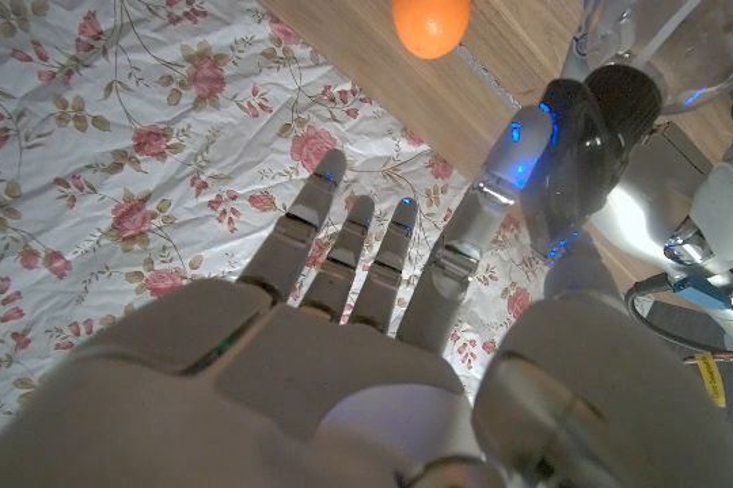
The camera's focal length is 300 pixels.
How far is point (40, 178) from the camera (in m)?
0.431
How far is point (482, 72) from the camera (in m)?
0.383
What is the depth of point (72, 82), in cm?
43.2
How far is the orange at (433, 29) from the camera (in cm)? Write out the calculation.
True size ≈ 6.3 cm
Edges: (397, 29), (464, 29)
Size in the image = 464 - 397 = 67 px
Distance = focal length · true size / size in the image = 300 · 6.3 / 67 = 28.2 cm
